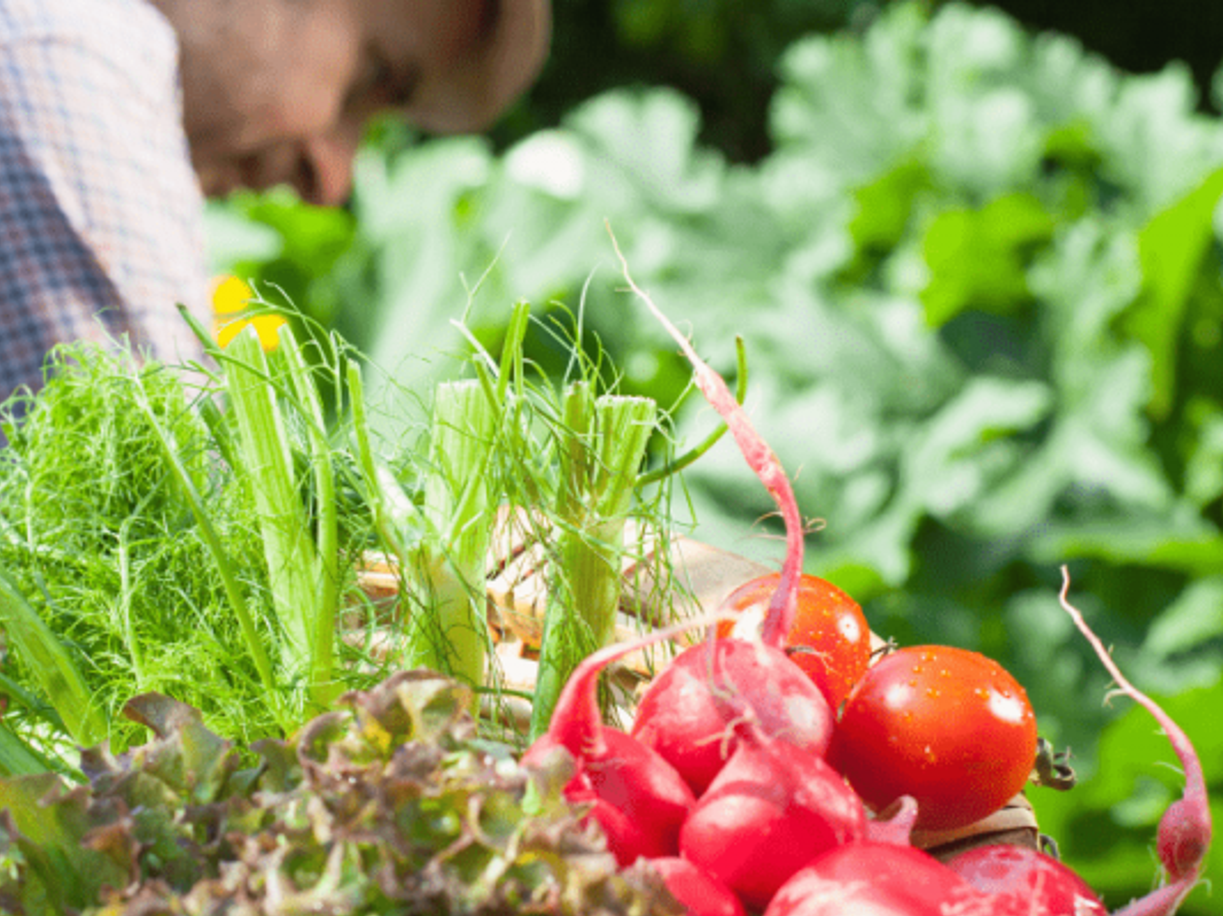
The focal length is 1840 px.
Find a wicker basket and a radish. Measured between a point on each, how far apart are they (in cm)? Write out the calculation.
Wicker basket: at (379, 581), depth ≈ 55.4 cm
Radish: at (735, 664), depth ≈ 43.7 cm
Difference across the image ≈ 8.9 cm
Depth difference = 55.4 − 43.7 = 11.7 cm
Straight-line distance = √(difference across the image² + depth difference²) = √(8.9² + 11.7²) = 14.7 cm
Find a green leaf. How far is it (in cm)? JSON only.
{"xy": [1175, 274], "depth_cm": 110.5}
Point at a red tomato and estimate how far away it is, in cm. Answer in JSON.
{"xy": [937, 735], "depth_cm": 45.9}
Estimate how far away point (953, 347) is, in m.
1.28
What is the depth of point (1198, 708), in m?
1.01
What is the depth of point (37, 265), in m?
0.74
